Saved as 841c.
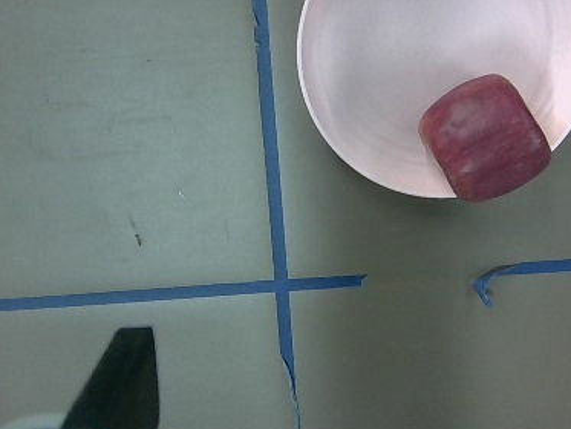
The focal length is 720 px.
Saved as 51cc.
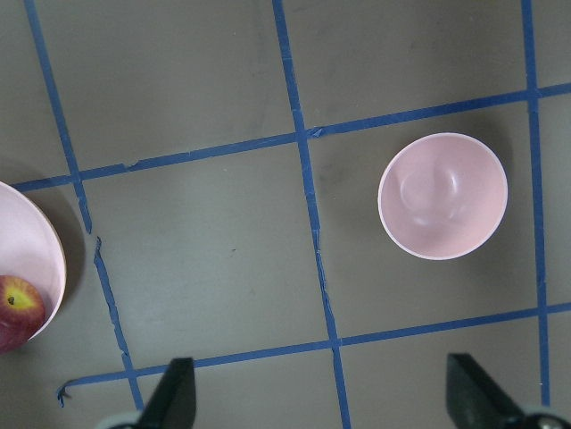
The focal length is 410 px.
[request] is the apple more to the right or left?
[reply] left
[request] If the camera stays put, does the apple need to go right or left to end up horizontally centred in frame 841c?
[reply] left
